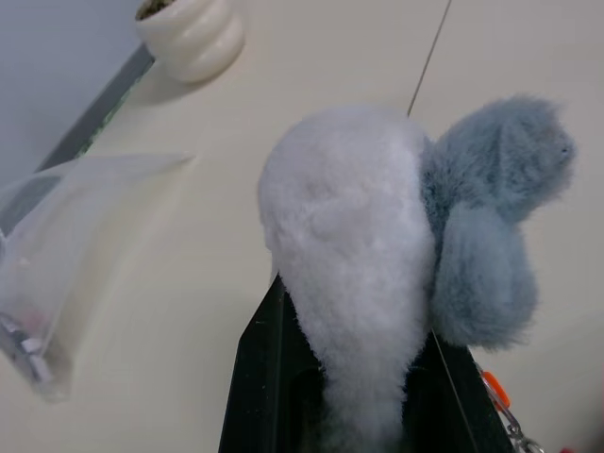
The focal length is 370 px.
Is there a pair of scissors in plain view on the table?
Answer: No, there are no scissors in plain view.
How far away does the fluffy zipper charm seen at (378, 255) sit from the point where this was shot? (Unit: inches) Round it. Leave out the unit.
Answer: 2
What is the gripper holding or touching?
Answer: A fluffy white and grey-blue plush item
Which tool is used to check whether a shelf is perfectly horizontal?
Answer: A spirit level
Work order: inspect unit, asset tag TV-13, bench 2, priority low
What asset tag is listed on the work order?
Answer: TV-13
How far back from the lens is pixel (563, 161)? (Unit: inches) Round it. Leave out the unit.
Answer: 2
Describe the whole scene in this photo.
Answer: A fluffy white item with grey-blue tufts on one side is at the black gripper, above a pale tabletop. A rounded white pot stands near the top left, and a clear plastic bag with small items in it lies on the left. Part of a metal clip and something orange show at the lower right.
